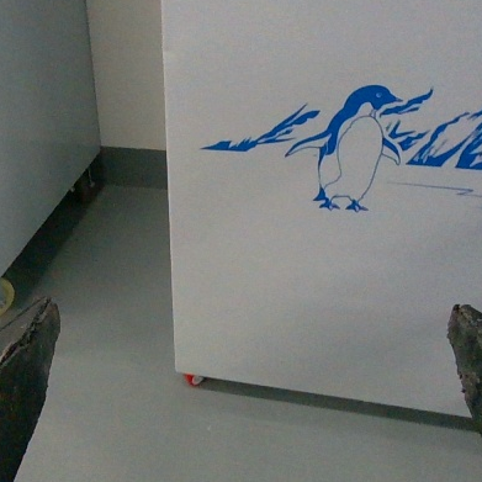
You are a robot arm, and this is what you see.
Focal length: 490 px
The fingertips would come level with the penguin graphic seen at 353,143 after a forward move of 0.322 meters.
The lateral move that lines the hand up with the penguin graphic seen at 353,143 is 0.116 meters to the right.
